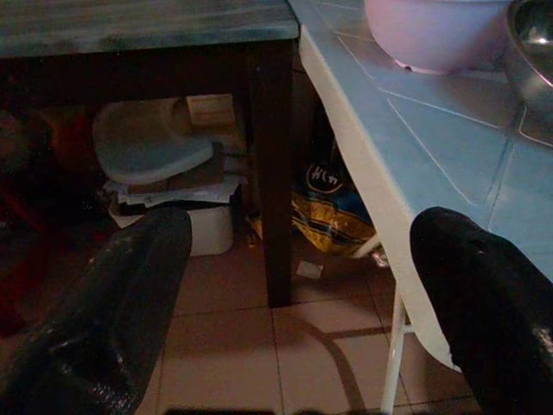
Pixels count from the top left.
In this picture, how far from the camera is the point at (123, 66) in centimetres? 43.1 cm
How far is the point at (351, 25) from the point at (123, 66) in centimetres? 27.9 cm
Need depth of the point at (326, 348) from the camera. In centimetres, please. 81.2 cm
In this image, is the point at (418, 40) over 55 cm away from the camera? no
From where the camera stands, is the point at (379, 184) or the point at (351, 25) closer? the point at (379, 184)
